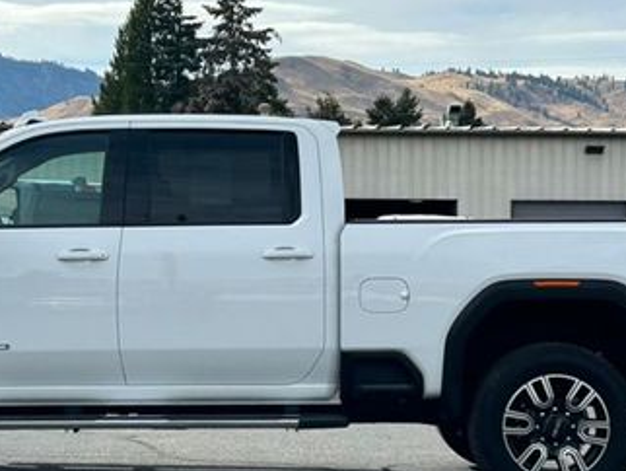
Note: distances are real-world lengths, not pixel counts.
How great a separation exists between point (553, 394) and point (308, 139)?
1.91 m

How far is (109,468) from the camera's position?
9.18 metres

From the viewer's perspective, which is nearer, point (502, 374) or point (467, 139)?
point (502, 374)

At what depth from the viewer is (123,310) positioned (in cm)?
773

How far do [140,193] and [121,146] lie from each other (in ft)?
0.99

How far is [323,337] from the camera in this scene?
7818mm

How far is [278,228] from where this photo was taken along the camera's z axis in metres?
7.91

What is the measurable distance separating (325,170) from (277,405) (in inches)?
51.8

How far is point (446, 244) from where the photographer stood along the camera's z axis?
7871mm

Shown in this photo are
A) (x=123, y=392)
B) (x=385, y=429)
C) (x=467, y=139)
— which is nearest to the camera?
(x=123, y=392)

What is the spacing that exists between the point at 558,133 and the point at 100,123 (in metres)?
31.6

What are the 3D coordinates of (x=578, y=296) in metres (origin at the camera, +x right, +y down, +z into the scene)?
(1.39, 0.32, 7.89)

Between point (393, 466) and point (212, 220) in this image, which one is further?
point (393, 466)

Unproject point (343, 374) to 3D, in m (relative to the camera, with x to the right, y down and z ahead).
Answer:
(0.16, 0.74, 7.84)

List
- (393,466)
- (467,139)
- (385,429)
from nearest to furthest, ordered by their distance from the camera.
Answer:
(393,466) < (385,429) < (467,139)

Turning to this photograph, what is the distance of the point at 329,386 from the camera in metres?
7.87

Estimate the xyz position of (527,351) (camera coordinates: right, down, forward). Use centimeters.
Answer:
(114, 62, 797)

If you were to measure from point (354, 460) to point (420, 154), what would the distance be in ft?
97.6

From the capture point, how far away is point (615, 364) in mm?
8490

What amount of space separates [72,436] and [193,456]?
1.33 meters

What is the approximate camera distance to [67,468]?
9149 millimetres

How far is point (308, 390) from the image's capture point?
7.87 metres

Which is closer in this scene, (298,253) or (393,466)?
(298,253)
